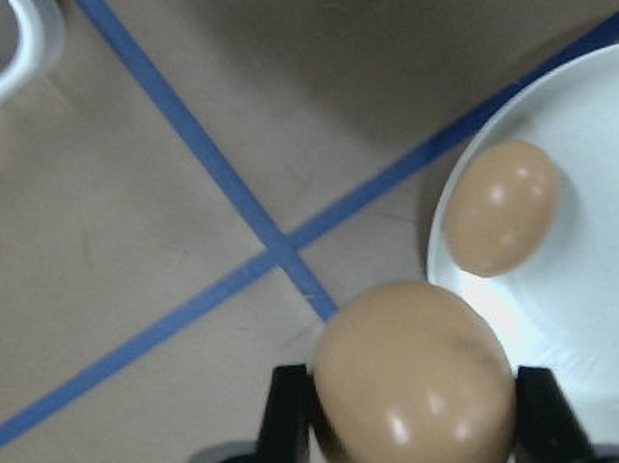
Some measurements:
More than 20 inches between the camera and the spot at pixel [2, 421]? Write 1 for yes and 0 for no.
Answer: 0
Which one is closer up, the spot at pixel [216, 407] or the spot at pixel [48, 19]?
Answer: The nearer one is the spot at pixel [48, 19].
Which of the resting egg at [500, 210] and the spot at pixel [454, 334] is the camera farther from?
Answer: I'd go with the resting egg at [500, 210].
How far back from the lens is the spot at pixel [395, 254]? Report lengths in inches.
Answer: It's 12.3 inches away.
For this image, determine the depth of the spot at pixel [604, 41]. Report lengths in inches.
Answer: It's 11.0 inches away.
The spot at pixel [109, 299] — depth? Report lengths in inches.
Answer: About 12.6 inches.
